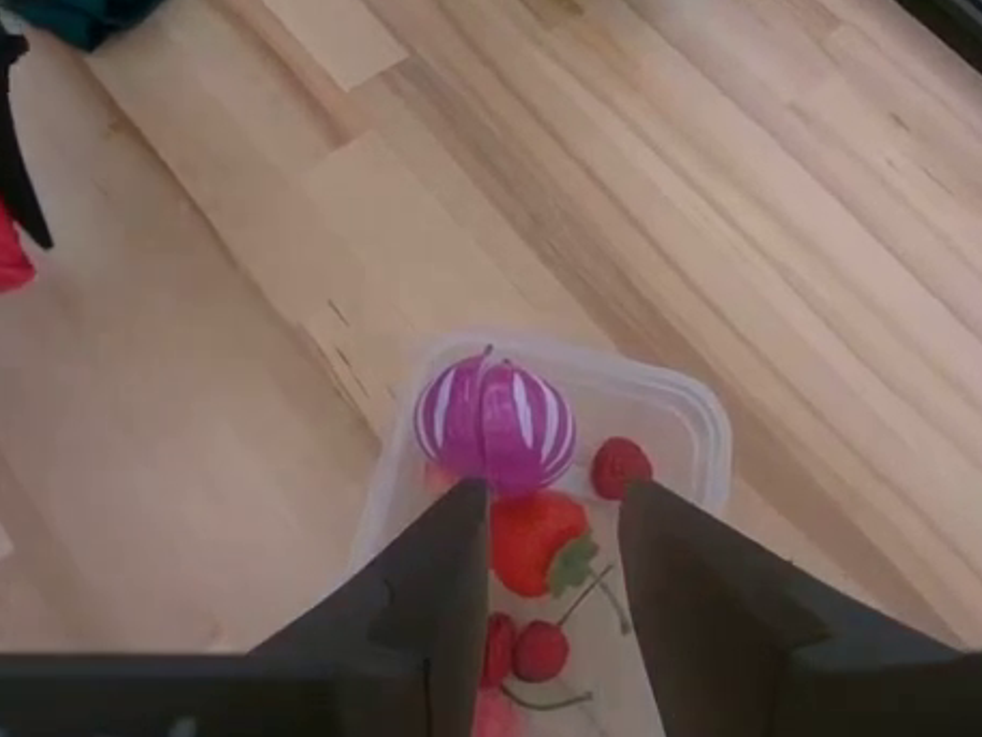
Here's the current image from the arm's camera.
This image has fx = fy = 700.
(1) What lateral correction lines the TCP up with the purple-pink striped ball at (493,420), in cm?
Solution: 1.2 cm to the left
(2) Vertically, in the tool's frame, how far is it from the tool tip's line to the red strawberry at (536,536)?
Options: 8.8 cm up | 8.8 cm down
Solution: 8.8 cm down
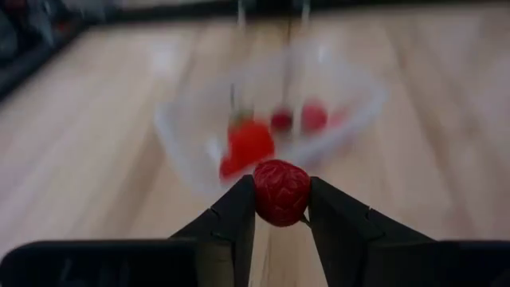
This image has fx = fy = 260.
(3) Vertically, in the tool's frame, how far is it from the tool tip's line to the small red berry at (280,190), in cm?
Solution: 0.8 cm up
